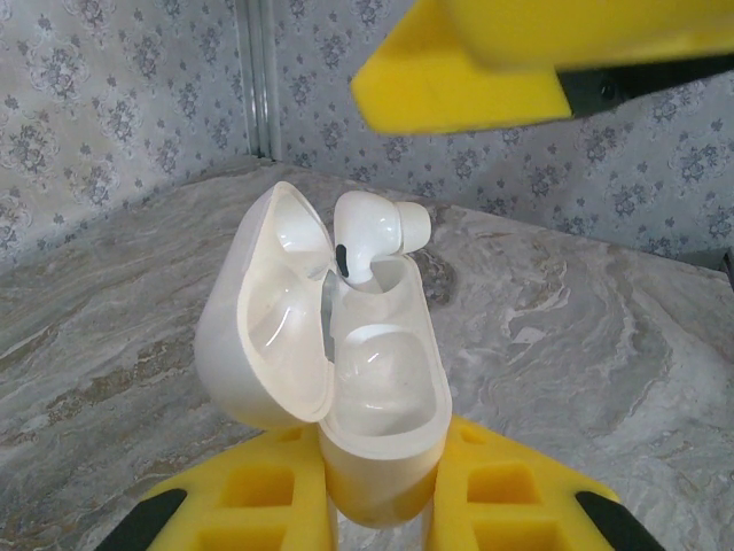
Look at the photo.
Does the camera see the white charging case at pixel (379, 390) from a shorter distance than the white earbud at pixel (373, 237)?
yes
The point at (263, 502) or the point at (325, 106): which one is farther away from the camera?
the point at (325, 106)
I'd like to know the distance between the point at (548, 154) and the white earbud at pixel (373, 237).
60.3 centimeters
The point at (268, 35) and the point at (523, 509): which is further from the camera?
the point at (268, 35)
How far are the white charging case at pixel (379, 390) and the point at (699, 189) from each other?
66.0 centimeters
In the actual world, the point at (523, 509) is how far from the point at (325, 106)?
74.9 centimeters
